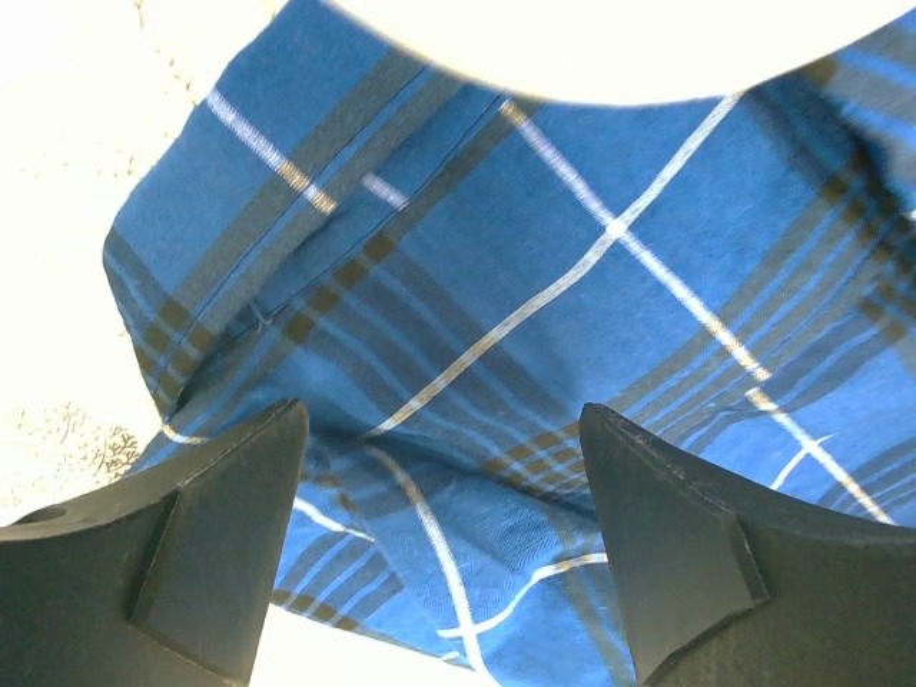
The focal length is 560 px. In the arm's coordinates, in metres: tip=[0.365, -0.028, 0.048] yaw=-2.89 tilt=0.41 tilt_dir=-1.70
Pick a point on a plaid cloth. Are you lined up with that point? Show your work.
Plaid cloth: at (369, 236)
Going straight down, the gripper lands at: (435, 391)
Offset right in the image ≈ -0.016 m
Offset up in the image ≈ 0.045 m
Image right, in the arm's axes = (cos(yaw), sin(yaw)) = (cos(-2.89), sin(-2.89)) = (-0.969, -0.249)
Image up, in the arm's axes = (-sin(yaw), cos(yaw)) = (0.249, -0.969)
Move = offset right · image right + offset up · image up = -0.016 · (-0.969, -0.249) + 0.045 · (0.249, -0.969) = (0.027, -0.040) m
Target = tip + move = (0.365, -0.028) + (0.027, -0.040) = (0.392, -0.068) m
Distance to move = √(0.027² + (-0.040)²) = 0.048 m
Lined up (within 0.02 m)? 0.048 ≥ 0.02, so no
